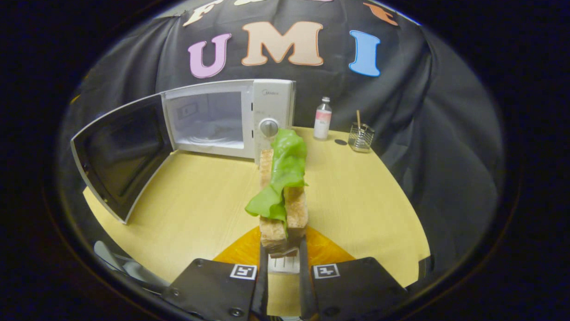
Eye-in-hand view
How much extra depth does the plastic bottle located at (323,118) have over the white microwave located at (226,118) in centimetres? Around 14.7 centimetres, I think.
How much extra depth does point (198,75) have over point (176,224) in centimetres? Around 34.8 centimetres, I think.
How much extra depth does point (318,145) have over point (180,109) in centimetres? Around 21.1 centimetres, I think.
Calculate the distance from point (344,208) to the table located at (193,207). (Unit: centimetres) 34.4 centimetres or so.
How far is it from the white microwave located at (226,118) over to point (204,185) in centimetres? Estimated: 22.6 centimetres.
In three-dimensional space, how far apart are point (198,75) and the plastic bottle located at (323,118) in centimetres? Roughly 68.9 centimetres in a straight line.
